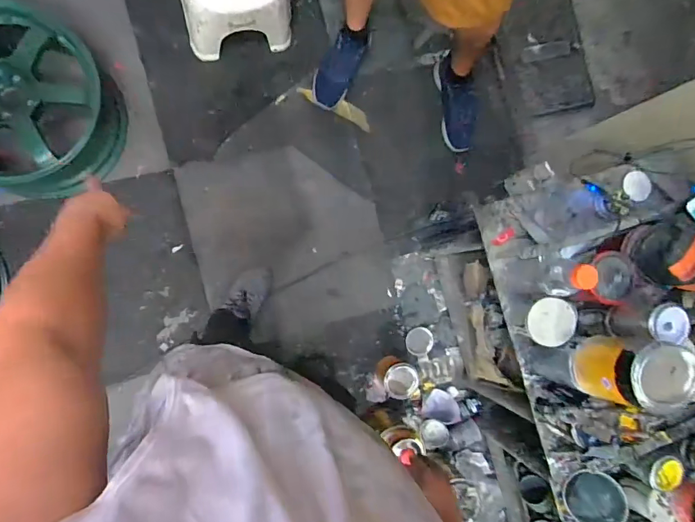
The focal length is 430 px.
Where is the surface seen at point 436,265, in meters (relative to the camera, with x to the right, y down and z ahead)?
(0.295, 0.017, 1.436)

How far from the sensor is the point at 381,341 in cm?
150.8

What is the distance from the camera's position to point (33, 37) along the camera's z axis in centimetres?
114.9

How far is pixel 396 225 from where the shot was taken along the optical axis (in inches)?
60.56

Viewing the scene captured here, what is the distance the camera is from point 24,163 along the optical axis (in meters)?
1.158

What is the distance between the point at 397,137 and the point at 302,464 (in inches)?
56.80

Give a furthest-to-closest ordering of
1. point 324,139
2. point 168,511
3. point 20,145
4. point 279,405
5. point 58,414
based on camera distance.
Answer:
point 324,139, point 20,145, point 279,405, point 58,414, point 168,511

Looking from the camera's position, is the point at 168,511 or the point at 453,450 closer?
the point at 168,511

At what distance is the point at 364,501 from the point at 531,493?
50.73 inches

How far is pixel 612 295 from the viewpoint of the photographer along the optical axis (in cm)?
86.4

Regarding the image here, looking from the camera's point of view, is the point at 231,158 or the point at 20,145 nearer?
the point at 20,145

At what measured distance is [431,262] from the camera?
4.867 ft

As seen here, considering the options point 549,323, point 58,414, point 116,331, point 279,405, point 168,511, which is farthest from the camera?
point 116,331

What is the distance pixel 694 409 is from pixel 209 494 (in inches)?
44.08

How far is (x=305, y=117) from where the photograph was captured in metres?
1.517

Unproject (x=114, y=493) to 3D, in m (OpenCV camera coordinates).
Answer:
(-0.117, 0.116, 0.208)

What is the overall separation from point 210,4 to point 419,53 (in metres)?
0.717

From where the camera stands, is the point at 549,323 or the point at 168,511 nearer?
the point at 168,511

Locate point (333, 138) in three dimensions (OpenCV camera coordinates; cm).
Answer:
(-5.2, -43.7, 154.6)

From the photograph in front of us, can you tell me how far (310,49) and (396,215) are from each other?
26.06 inches

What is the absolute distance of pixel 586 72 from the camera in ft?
5.500

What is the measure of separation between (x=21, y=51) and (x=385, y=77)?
3.627 feet

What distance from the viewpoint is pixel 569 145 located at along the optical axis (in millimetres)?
1380
